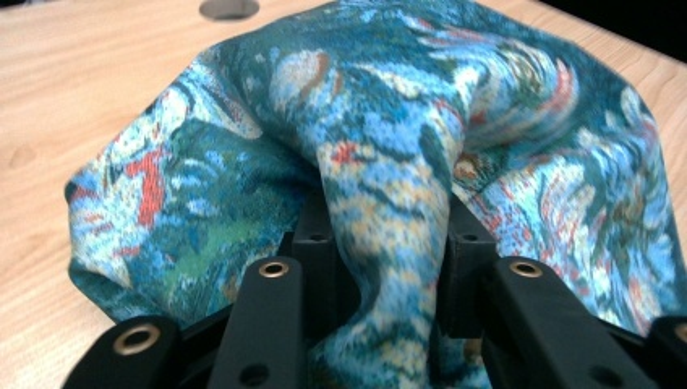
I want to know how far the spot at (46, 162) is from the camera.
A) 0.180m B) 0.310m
A) 0.180m
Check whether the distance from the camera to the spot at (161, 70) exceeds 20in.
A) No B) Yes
A) No
